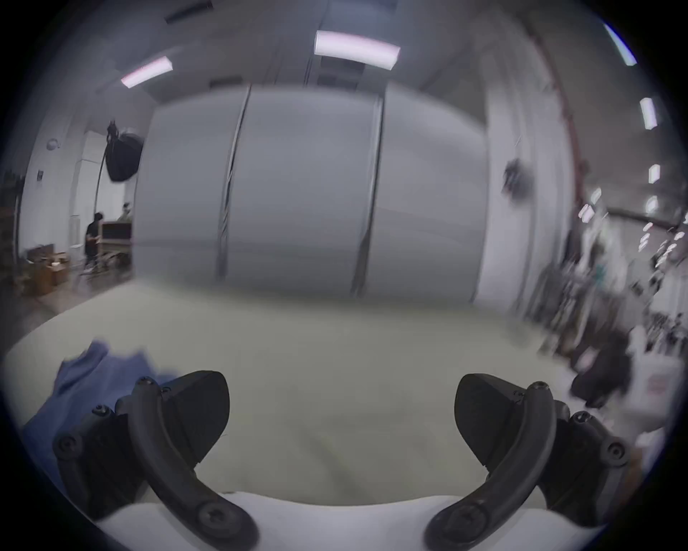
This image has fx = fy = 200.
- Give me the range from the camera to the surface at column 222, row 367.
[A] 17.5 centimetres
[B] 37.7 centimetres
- B
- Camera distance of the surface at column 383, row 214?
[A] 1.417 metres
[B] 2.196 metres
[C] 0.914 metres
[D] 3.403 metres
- A
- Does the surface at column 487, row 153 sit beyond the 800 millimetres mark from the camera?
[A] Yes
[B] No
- A
